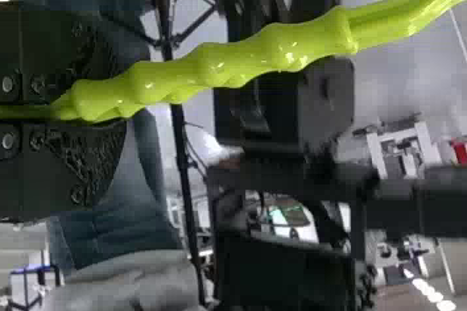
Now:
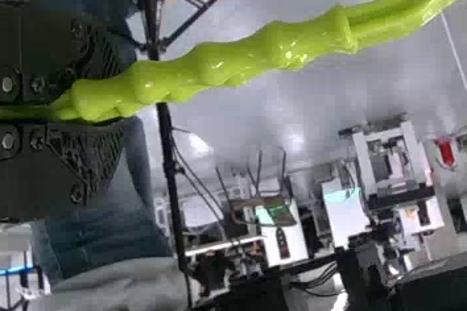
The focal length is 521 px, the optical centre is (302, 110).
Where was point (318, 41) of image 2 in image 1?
moved
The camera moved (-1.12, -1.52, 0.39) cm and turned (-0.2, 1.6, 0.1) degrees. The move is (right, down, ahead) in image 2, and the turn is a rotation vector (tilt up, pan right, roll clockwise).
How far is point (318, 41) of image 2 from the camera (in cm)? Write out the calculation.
Same point in image 1: it moved, so can't triangulate
Depth ≈ 16.3 cm
